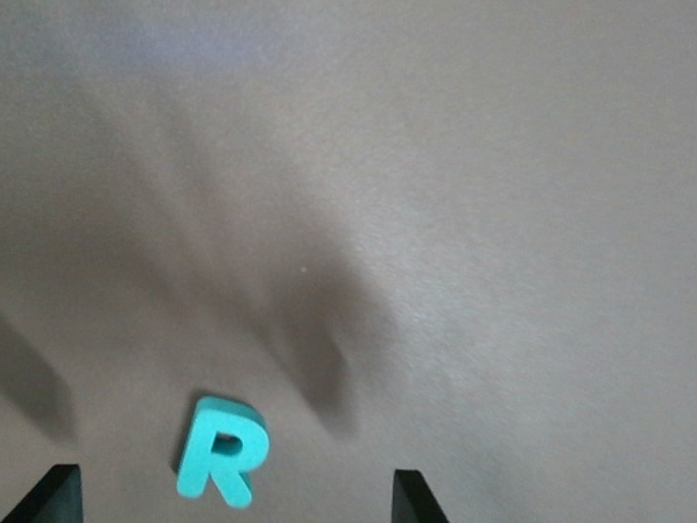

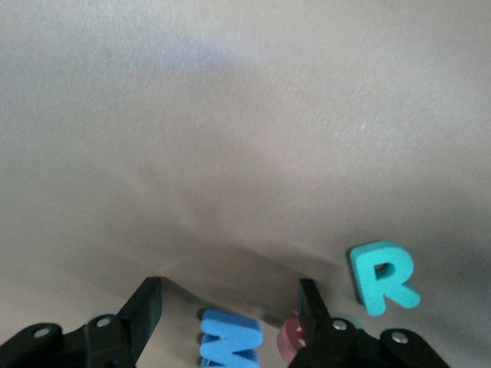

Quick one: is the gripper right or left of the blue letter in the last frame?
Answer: left
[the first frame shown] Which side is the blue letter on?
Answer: left
